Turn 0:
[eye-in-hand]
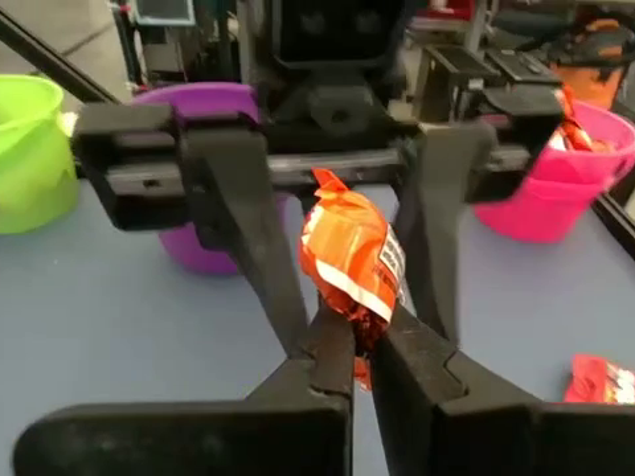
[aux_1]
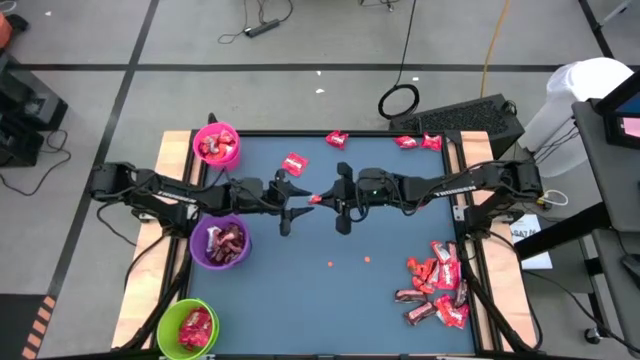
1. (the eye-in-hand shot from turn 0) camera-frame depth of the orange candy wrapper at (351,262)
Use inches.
3.6
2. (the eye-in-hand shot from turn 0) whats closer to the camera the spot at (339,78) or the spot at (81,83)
spot at (339,78)
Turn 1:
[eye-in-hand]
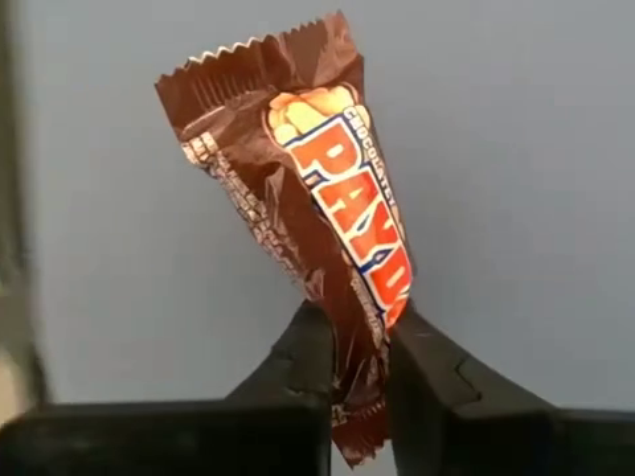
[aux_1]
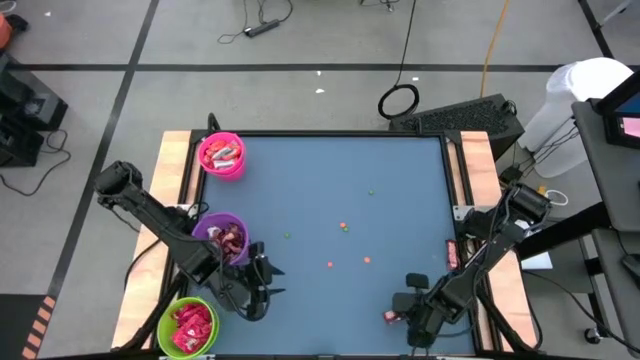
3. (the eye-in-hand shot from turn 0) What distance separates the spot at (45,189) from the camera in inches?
16.9
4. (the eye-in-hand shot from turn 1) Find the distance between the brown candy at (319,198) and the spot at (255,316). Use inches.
2.5
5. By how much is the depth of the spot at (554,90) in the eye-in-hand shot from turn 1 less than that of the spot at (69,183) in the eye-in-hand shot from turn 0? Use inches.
13.7
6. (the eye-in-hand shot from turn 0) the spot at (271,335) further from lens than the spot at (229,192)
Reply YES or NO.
YES
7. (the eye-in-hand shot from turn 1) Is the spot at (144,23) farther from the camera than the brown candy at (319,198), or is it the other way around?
spot at (144,23)
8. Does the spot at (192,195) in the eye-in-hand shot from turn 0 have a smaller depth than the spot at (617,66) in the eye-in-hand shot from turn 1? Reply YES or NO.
NO
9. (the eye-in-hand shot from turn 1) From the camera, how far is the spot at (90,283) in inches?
5.6
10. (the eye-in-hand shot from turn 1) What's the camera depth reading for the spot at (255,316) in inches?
5.2
